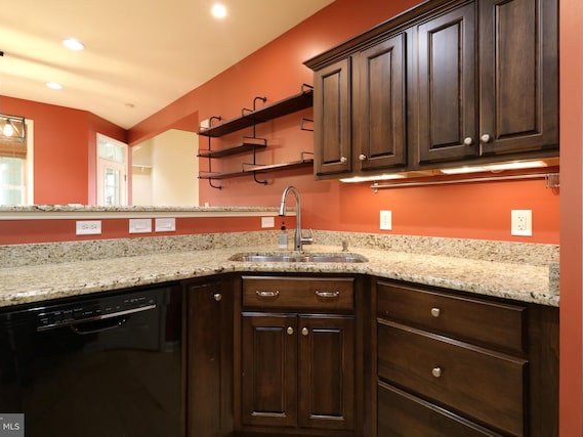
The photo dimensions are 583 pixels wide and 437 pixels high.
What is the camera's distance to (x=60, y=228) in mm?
1631

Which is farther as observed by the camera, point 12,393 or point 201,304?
point 201,304

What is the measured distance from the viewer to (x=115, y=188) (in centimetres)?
582

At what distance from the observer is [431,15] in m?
1.55

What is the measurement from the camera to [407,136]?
1.66 metres

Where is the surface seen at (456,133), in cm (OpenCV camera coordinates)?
(74, -38, 148)

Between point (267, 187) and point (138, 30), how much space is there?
180 cm

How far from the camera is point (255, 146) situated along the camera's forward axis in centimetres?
299

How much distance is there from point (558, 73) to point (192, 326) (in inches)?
70.2

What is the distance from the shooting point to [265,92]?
9.90ft

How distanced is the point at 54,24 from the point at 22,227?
2199mm

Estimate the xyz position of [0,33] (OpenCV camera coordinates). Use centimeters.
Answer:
(-262, -167, 281)

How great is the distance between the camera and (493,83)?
136 cm

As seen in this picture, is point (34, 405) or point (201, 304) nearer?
point (34, 405)

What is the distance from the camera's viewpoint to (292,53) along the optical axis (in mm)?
2779

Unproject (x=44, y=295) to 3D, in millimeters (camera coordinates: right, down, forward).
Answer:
(-860, 267, 1092)

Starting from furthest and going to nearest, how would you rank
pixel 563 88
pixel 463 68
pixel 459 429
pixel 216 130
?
pixel 216 130 > pixel 463 68 > pixel 459 429 > pixel 563 88

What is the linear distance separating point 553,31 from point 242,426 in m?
2.16

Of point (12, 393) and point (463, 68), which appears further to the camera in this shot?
point (463, 68)

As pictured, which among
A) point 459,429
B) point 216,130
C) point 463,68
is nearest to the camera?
point 459,429

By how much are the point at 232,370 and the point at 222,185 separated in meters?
2.34

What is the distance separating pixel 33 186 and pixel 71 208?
380 cm

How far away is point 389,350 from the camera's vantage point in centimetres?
146
